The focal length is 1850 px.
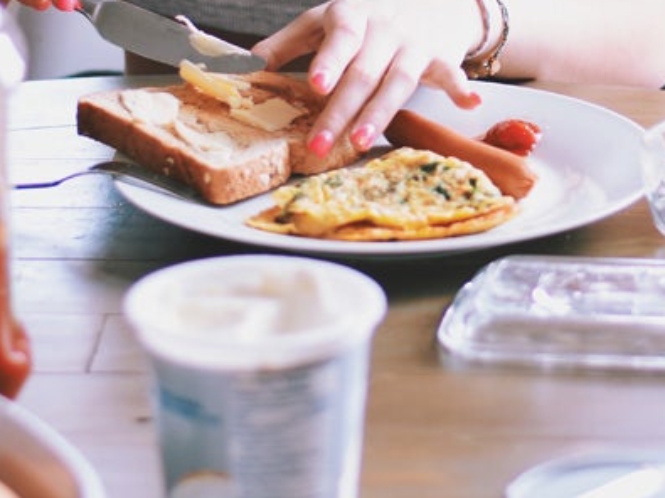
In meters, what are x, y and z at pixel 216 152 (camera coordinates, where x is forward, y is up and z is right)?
(1.37, 0.07, -0.08)

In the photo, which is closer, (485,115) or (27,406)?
(27,406)

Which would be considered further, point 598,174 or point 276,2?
point 276,2

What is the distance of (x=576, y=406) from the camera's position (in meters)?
1.03

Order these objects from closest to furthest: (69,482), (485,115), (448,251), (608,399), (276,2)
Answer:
(69,482), (608,399), (448,251), (485,115), (276,2)

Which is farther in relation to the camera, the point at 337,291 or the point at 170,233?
the point at 170,233

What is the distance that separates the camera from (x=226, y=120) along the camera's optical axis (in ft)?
4.72

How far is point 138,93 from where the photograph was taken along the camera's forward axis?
4.79ft

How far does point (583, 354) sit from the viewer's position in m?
1.09

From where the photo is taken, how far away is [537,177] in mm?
1404

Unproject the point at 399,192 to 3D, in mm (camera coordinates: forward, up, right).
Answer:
(1300, 39, 47)

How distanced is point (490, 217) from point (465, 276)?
6 cm

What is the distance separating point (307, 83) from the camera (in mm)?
1506

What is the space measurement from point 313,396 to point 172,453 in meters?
0.08

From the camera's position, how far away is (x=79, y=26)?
2.26 meters

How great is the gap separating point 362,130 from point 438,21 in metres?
0.15

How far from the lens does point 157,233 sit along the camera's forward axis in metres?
1.33

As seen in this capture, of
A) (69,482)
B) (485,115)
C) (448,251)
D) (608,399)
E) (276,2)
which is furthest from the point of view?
(276,2)

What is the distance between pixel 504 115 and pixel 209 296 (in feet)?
2.17

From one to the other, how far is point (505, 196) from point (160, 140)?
0.84ft

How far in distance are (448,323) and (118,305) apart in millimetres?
212

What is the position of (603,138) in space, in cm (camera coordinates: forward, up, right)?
(144, 9, 21)

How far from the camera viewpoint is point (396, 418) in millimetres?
1028
